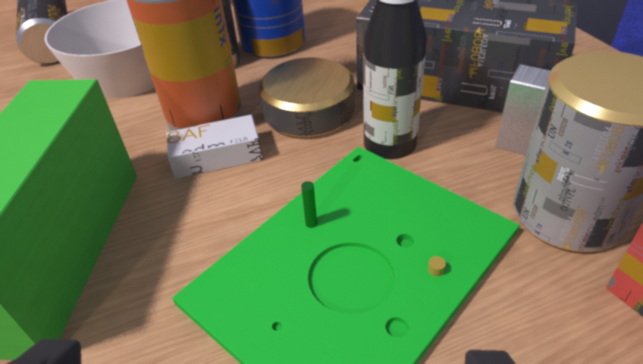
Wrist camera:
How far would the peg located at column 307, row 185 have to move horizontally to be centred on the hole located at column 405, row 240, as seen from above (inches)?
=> 2.6 in
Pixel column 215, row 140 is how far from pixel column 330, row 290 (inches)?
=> 6.4 in
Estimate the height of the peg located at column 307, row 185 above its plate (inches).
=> 1.5 in
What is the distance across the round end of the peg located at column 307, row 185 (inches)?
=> 0.3 in
